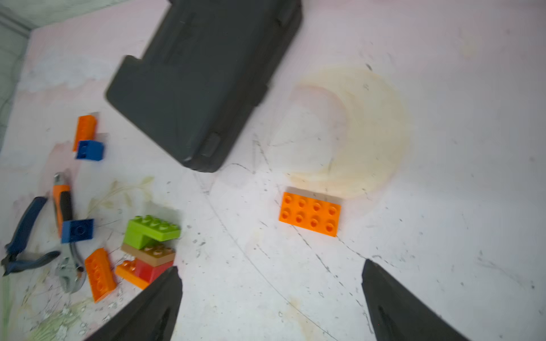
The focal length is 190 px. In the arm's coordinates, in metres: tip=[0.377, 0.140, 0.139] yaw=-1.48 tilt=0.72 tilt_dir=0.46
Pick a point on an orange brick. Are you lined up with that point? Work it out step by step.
Orange brick: pixel (310, 213)
Going straight down, the gripper lands at: (305, 238)
Gap right in the picture ~ 0.006 m
Gap up in the picture ~ 0.026 m
Picture right, in the arm's axes = (cos(yaw), sin(yaw)) = (cos(-1.48), sin(-1.48)) = (0.091, -0.996)
Picture up, in the arm's axes = (-sin(yaw), cos(yaw)) = (0.996, 0.091)
Move = gap right * picture right + gap up * picture up = 0.006 * (0.091, -0.996) + 0.026 * (0.996, 0.091) = (0.026, -0.004) m
Goal = tip + move = (0.377, 0.140) + (0.026, -0.004) = (0.403, 0.136) m
Distance to move = sqrt(0.026**2 + (-0.004)**2) = 0.026 m
Lined up (within 0.02 m)? 0.026 >= 0.02, so no
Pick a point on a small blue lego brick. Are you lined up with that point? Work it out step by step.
Small blue lego brick: pixel (76, 229)
Going straight down, the gripper lands at: (305, 238)
Gap right in the picture ~ -0.360 m
Gap up in the picture ~ -0.001 m
Picture right, in the arm's axes = (cos(yaw), sin(yaw)) = (cos(-1.48), sin(-1.48)) = (0.091, -0.996)
Picture up, in the arm's axes = (-sin(yaw), cos(yaw)) = (0.996, 0.091)
Move = gap right * picture right + gap up * picture up = -0.360 * (0.091, -0.996) + (-0.001) * (0.996, 0.091) = (-0.034, 0.358) m
Goal = tip + move = (0.377, 0.140) + (-0.034, 0.358) = (0.343, 0.498) m
Distance to move = sqrt((-0.034)**2 + 0.358**2) = 0.360 m
Lined up (within 0.02 m)? 0.360 >= 0.02, so no
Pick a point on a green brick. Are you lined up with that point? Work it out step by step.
Green brick: pixel (148, 229)
Going straight down, the gripper lands at: (305, 238)
Gap right in the picture ~ -0.195 m
Gap up in the picture ~ 0.006 m
Picture right, in the arm's axes = (cos(yaw), sin(yaw)) = (cos(-1.48), sin(-1.48)) = (0.091, -0.996)
Picture up, in the arm's axes = (-sin(yaw), cos(yaw)) = (0.996, 0.091)
Move = gap right * picture right + gap up * picture up = -0.195 * (0.091, -0.996) + 0.006 * (0.996, 0.091) = (-0.012, 0.195) m
Goal = tip + move = (0.377, 0.140) + (-0.012, 0.195) = (0.365, 0.335) m
Distance to move = sqrt((-0.012)**2 + 0.195**2) = 0.195 m
Lined up (within 0.02 m)? 0.195 >= 0.02, so no
